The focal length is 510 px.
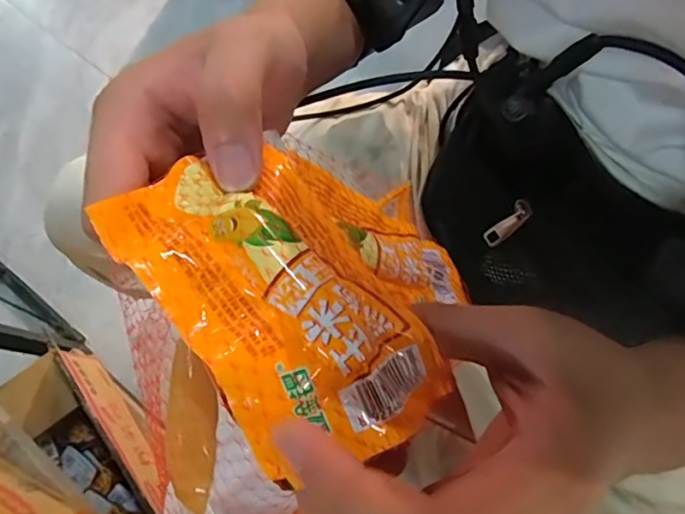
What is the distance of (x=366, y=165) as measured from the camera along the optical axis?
1.516 feet

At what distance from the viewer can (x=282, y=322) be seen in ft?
0.49

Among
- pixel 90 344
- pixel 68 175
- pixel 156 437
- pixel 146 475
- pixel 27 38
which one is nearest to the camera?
pixel 68 175

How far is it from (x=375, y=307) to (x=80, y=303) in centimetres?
113.0

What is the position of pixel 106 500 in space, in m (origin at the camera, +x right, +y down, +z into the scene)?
(-0.375, 0.387, 0.815)

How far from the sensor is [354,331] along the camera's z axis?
152 mm

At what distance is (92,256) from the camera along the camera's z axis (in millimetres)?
499

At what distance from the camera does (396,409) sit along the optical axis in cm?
15.4

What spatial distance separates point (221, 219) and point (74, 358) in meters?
0.85

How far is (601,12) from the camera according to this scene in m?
0.23

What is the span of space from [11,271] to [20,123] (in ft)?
1.25

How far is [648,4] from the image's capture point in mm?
214

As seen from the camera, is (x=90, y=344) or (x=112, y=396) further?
(x=90, y=344)

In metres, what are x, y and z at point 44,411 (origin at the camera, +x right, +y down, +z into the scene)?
(-0.466, 0.241, 0.801)

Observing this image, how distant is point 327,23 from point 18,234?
1.11 metres

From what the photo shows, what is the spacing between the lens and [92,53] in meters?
1.22

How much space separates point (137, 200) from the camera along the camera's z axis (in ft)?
0.57

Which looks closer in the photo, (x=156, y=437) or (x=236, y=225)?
(x=236, y=225)

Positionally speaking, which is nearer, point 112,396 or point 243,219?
point 243,219

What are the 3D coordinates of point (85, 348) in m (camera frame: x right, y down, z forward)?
(-0.523, 0.185, 1.042)

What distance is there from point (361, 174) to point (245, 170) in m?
0.30

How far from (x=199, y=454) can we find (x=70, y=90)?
132.4 centimetres

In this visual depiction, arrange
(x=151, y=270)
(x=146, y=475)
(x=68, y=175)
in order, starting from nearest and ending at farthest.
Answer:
(x=151, y=270)
(x=68, y=175)
(x=146, y=475)
